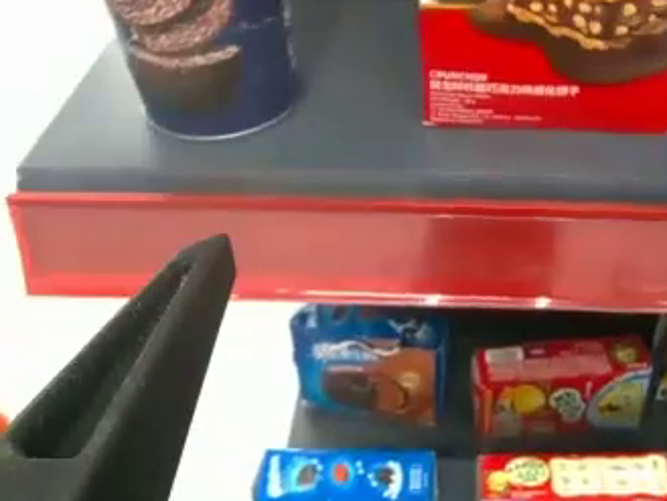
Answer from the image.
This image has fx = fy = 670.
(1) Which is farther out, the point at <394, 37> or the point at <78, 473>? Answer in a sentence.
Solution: It's the point at <394, 37>.
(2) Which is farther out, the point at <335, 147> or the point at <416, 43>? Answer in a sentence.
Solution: It's the point at <416, 43>.
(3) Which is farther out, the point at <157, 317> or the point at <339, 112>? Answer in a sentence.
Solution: It's the point at <339, 112>.
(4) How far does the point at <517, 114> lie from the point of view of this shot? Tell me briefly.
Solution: Depth: 253 mm.
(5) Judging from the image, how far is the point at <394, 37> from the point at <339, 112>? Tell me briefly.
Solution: Roughly 62 mm in a straight line.
